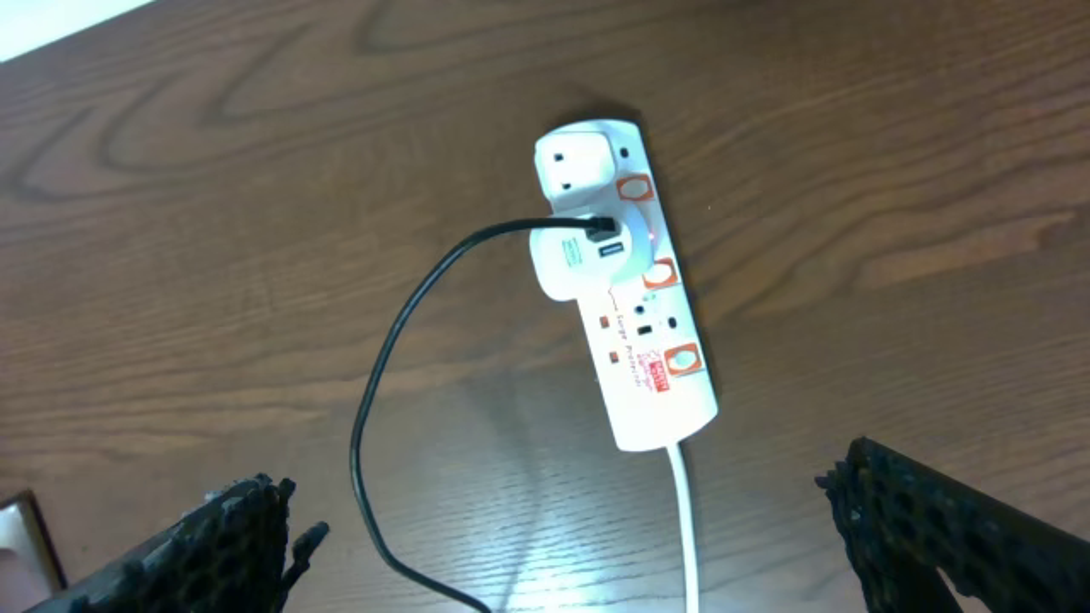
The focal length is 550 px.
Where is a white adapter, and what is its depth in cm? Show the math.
Pixel: (610, 271)
Edge pixels: (567, 127), (659, 446)
Size in the image = √((659 - 567)² + (446 - 127)²) = 332 px
Real size ≈ 20.4 cm
Depth = focal length · real size / size in the image = 550 · 20.4 / 332 = 33.8 cm
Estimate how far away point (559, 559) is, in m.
0.37
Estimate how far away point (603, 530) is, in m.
0.37
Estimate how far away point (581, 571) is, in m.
0.37
